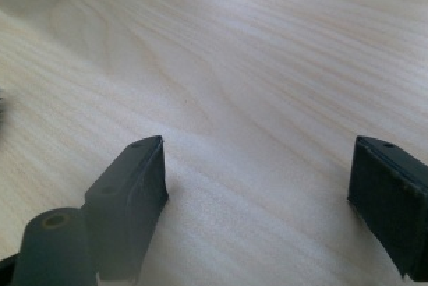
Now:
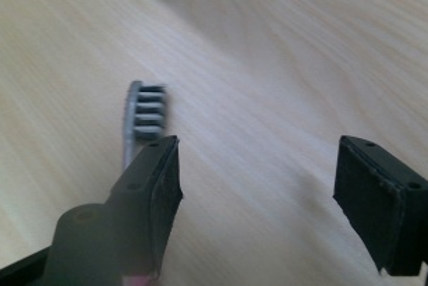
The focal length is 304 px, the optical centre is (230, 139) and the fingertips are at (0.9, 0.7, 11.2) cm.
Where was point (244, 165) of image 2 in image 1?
[87, 167]
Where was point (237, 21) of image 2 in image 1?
[98, 28]
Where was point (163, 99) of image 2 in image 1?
out of view
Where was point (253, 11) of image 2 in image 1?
[115, 19]
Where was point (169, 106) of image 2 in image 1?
[4, 113]
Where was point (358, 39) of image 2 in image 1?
[223, 33]
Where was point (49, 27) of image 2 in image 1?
out of view
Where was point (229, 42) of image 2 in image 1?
[87, 47]
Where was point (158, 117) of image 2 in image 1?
out of view
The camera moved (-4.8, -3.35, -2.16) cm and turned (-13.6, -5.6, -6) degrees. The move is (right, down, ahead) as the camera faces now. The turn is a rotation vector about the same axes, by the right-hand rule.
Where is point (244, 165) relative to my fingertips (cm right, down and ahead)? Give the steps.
Match in image 1: (87, 167)
Lens distortion: small
Without the rotation = (87, 167) rotated by (13.6, 5.6, 6) degrees = (122, 82)
Shift in x = 122 - 244 = -122 px
Pixels from centre = 122 - 230 = -108 px
Depth = (focal length * move right - pixels from centre * move ahead) / shift = (304 * (-4.8) - (-108) * (-2.16)) / (-122) = (-1459.2 - 233.28) / (-122) = -1692.48 / (-122) = 13.9 cm
Right of the camera = (x - centre x) * depth / focal length = (244 - 230) * 13.9 / 304 = 0.6 cm
Down from the camera = (y - centre y) * depth / focal length = (165 - 139) * 13.9 / 304 = 1.2 cm
From the fingertips = (right, down, depth) - fingertips = (0.6, 1.2, 13.9) - (0.9, 0.7, 11.2) = (-0.3, 0.5, 2.7) cm
Is that point where the fingertips would close? no
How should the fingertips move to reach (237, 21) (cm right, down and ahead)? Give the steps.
Match in image 1: (98, 28)
Lens distortion: small
Without the rotation = (98, 28) rotated by (13.6, 5.6, 6) degrees = (135, -71)
Shift in x = 135 - 237 = -102 px
Pixels from centre = 135 - 230 = -95 px
Depth = (focal length * move right - pixels from centre * move ahead) / shift = (304 * (-4.8) - (-95) * (-2.16)) / (-102) = (-1459.2 - 205.2) / (-102) = -1664.4 / (-102) = 16.3 cm
Right of the camera = (x - centre x) * depth / focal length = (237 - 230) * 16.3 / 304 = 0.4 cm
Down from the camera = (y - centre y) * depth / focal length = (21 - 139) * 16.3 / 304 = -6.3 cm
From the fingertips = (right, down, depth) - fingertips = (0.4, -6.3, 16.3) - (0.9, 0.7, 11.2) = (-0.5, -7.0, 5.1) cm
Is that point where the fingertips would close? no
